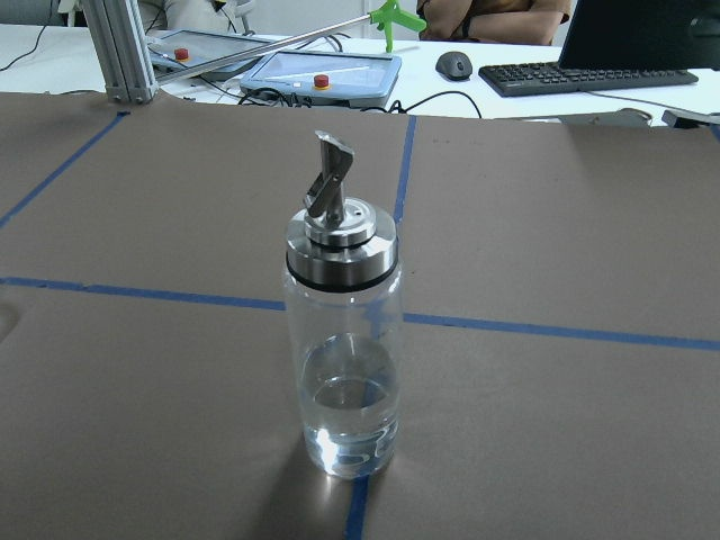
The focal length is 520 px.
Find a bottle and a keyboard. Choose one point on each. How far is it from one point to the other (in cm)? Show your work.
Bottle: at (343, 269), depth: about 22.2 cm
Keyboard: at (511, 79), depth: about 107.0 cm
Difference across the image: about 50.1 cm
Depth difference = 107.0 - 22.2 = 84.8 cm
Total distance = sqrt(difference across the image^2 + depth difference^2) = sqrt(50.1^2 + 84.8^2) = 98.5 cm
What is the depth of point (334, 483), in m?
0.316
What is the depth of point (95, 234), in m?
0.510
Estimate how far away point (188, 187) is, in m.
0.578
